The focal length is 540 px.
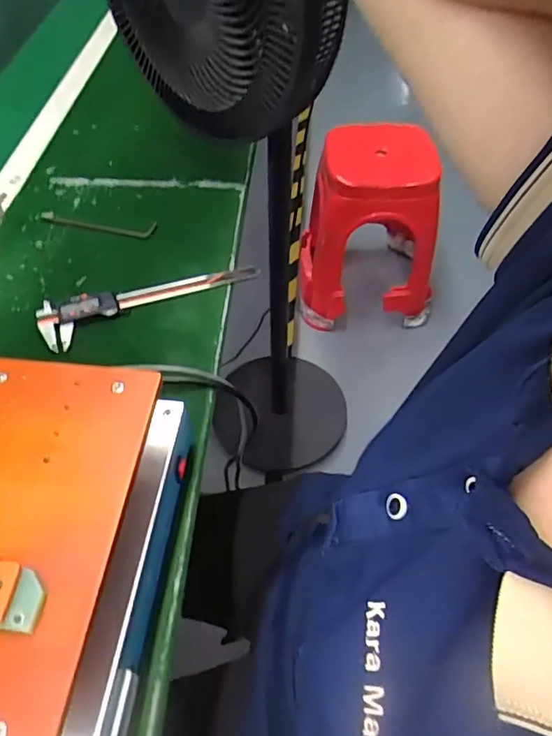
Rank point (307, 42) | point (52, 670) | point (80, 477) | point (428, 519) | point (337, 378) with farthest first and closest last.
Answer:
point (337, 378) > point (307, 42) > point (80, 477) > point (52, 670) > point (428, 519)

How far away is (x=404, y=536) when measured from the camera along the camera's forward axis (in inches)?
9.92

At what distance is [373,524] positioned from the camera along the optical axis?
27.4 cm

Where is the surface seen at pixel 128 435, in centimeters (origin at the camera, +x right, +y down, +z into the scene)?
(-9.6, 4.4, 35.0)

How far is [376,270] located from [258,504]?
1.158 meters

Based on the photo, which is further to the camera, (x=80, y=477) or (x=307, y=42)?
(x=307, y=42)

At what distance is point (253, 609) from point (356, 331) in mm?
1045

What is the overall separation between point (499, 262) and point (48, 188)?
620 millimetres

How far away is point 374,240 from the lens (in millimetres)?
1634

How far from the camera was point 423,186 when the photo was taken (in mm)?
1211

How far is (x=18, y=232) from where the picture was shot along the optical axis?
0.649 meters

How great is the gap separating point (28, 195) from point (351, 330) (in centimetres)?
98.8

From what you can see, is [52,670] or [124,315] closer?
[52,670]

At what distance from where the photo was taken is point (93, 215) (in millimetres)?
664

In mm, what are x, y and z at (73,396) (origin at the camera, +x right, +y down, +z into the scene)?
(-138, 19, 366)

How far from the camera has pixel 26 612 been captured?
10.89 inches

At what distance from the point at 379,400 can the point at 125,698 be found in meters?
1.045

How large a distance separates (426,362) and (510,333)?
3.815 ft

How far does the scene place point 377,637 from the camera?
9.12 inches

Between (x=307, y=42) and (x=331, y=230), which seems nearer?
(x=307, y=42)

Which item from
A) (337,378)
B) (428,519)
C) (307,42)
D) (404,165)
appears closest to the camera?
(428,519)

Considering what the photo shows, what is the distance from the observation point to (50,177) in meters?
0.712

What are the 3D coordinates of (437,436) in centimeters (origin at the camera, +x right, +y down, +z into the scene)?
(8.0, 3.4, 26.4)
